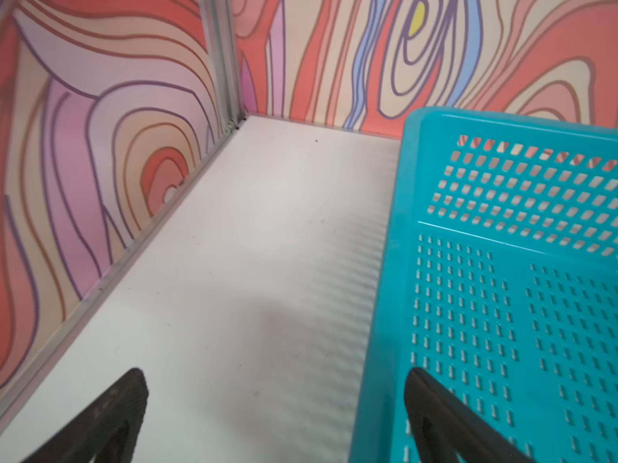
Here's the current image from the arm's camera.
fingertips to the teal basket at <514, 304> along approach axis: 4.6 in
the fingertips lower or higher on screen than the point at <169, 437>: higher
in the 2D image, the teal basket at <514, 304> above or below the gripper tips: above
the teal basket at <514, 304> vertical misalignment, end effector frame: 2.7 in down
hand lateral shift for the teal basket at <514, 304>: 8.3 in right
